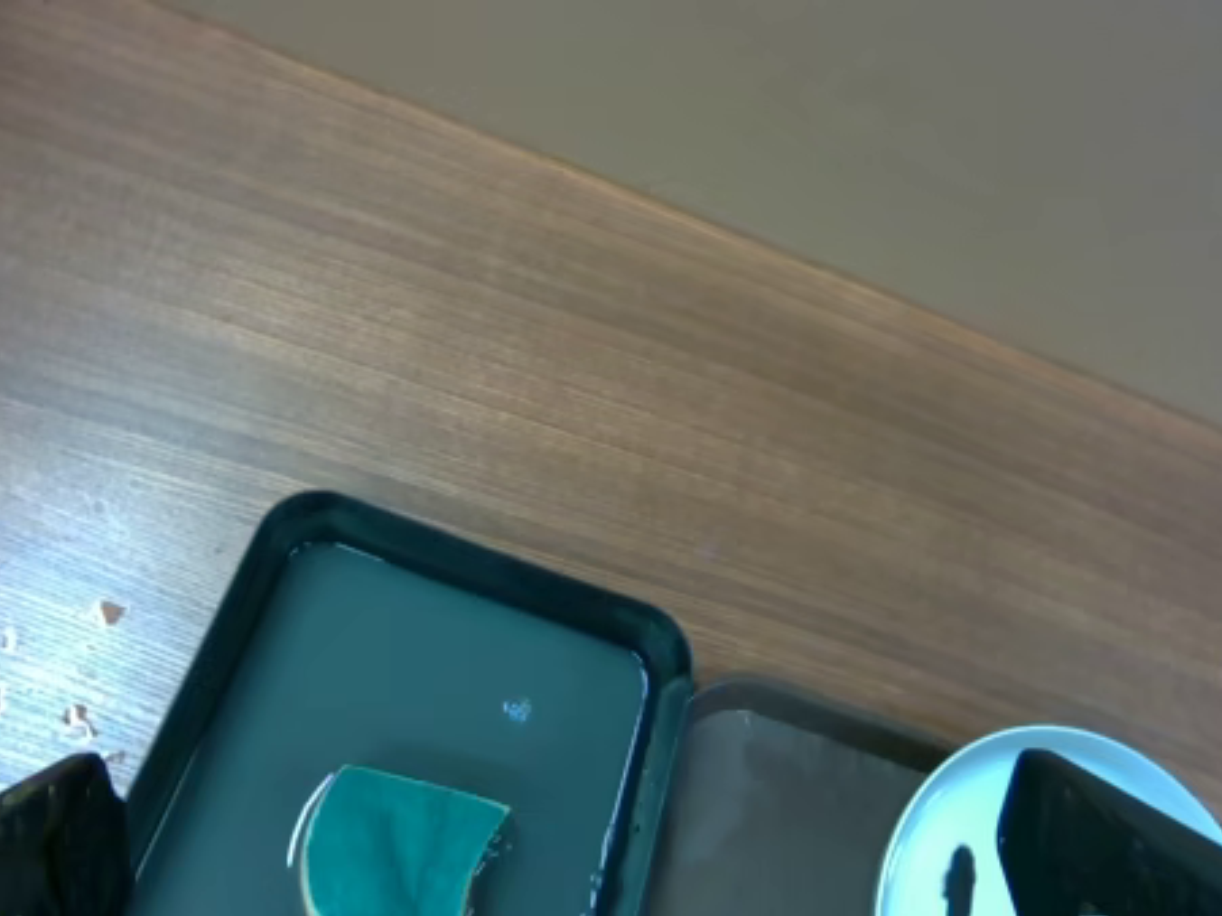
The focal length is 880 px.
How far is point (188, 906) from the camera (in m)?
0.321
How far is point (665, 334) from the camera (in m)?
0.490
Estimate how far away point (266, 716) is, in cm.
35.5
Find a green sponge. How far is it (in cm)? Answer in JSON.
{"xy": [396, 830], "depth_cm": 32.5}
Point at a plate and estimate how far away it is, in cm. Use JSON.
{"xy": [952, 811], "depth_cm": 37.7}
